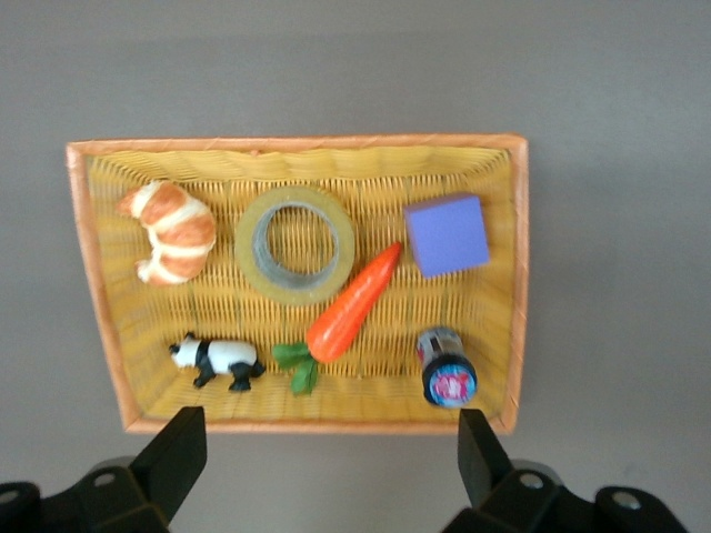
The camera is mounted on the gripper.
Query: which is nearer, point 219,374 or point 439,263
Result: Point 439,263.
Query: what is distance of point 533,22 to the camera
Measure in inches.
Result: 15.4 inches.
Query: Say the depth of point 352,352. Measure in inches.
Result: 18.5 inches.
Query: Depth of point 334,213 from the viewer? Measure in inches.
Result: 15.1 inches.
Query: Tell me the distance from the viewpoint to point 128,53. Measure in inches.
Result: 15.8 inches.
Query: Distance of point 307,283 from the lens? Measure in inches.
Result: 16.4 inches.
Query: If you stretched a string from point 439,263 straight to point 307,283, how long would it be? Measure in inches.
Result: 5.0 inches.
